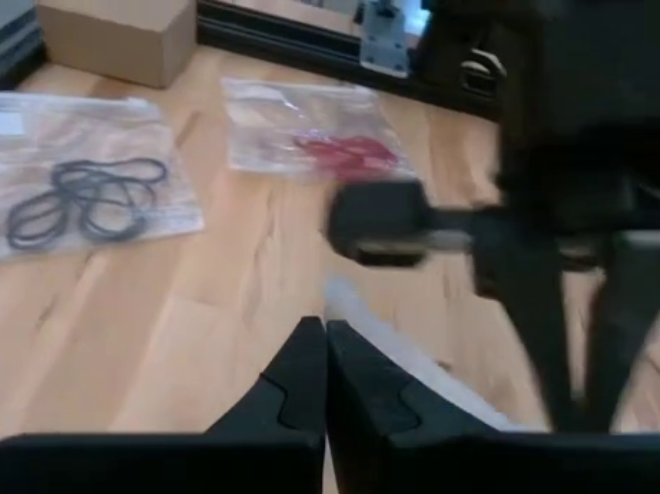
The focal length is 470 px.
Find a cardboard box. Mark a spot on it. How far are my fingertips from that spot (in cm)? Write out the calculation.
Where the fingertips would meet: pixel (324, 343), depth ≈ 11.0 cm
Cardboard box: pixel (118, 33), depth ≈ 38.8 cm
Forward = object depth - fingertip depth = 38.8 - 11.0 = 27.8 cm
Right of the fingertips ≈ -14.8 cm
Down from the fingertips ≈ -21.2 cm
Distance = √(forward² + right² + down²) = √(27.8² + (-14.8)² + (-21.2)²) = 38.0 cm
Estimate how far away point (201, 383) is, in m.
0.245
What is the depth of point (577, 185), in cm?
15.8
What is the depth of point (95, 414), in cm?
22.4
